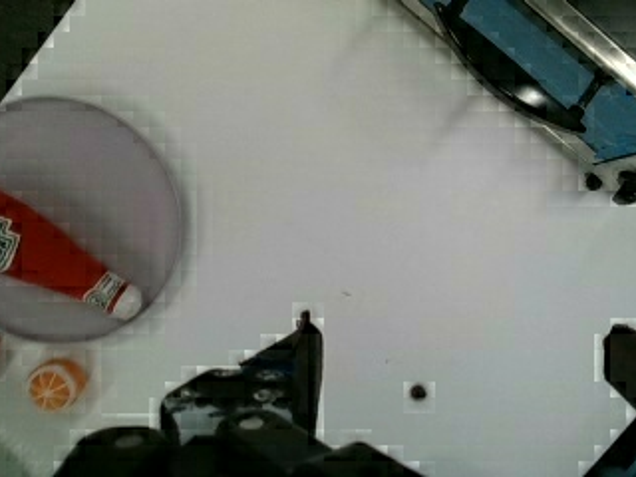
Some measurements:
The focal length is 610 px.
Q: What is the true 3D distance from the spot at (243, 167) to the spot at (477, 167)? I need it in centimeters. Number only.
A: 23.1
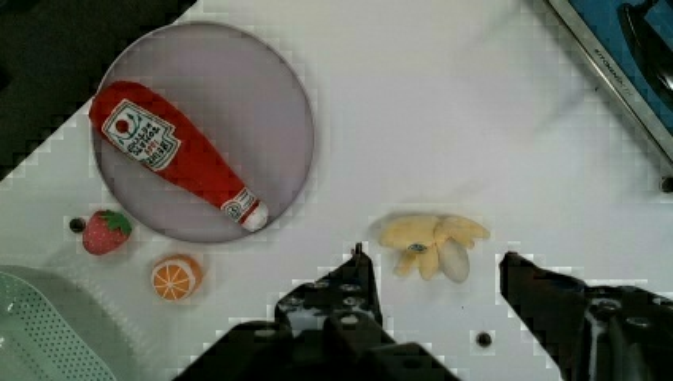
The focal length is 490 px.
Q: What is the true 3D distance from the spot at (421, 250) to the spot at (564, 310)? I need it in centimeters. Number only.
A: 43.1
